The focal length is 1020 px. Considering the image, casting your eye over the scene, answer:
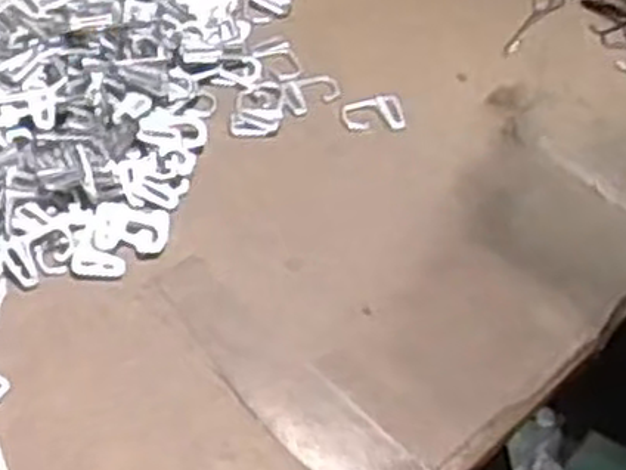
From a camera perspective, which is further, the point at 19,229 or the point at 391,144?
the point at 391,144

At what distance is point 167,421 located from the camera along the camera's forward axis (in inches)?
21.23

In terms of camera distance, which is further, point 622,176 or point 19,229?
point 622,176

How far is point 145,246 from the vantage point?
1.972 ft

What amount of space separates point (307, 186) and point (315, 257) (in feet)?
0.177

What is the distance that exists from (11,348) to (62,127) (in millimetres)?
150

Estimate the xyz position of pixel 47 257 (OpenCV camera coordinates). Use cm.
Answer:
(-15.4, 1.4, 58.3)

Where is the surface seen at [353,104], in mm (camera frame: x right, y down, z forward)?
(26, -88, 698)

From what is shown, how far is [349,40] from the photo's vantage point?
738 millimetres

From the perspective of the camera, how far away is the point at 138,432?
0.533m

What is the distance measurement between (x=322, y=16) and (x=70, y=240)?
0.272 metres

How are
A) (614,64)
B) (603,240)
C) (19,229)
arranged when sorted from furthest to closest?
1. (614,64)
2. (603,240)
3. (19,229)

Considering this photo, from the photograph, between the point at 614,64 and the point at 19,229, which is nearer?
the point at 19,229

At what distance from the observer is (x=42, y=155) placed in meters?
0.601

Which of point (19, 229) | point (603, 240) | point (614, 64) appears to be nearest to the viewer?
point (19, 229)

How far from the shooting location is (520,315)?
61.3cm

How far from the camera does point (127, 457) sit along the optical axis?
523 millimetres

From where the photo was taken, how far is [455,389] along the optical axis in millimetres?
577

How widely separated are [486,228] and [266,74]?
0.179 metres

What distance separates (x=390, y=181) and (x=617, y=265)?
0.140 m

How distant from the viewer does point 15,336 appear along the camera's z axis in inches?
21.72

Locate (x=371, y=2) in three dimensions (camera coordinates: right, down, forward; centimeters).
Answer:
(4.2, -17.2, 76.8)

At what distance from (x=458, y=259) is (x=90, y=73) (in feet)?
0.855
